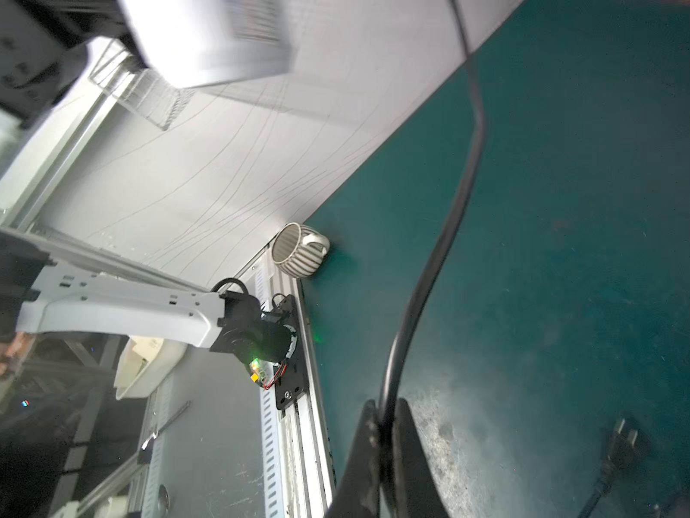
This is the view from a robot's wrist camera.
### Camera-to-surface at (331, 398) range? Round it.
47 cm

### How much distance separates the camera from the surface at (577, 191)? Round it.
33 cm

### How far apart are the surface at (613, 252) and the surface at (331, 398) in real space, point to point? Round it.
42 cm

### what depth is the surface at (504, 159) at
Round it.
42 cm

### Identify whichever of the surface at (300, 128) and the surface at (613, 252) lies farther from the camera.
The surface at (300, 128)

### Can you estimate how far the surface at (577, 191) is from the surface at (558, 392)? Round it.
23 cm

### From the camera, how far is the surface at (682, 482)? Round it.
20 cm

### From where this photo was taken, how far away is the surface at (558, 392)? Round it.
27 cm

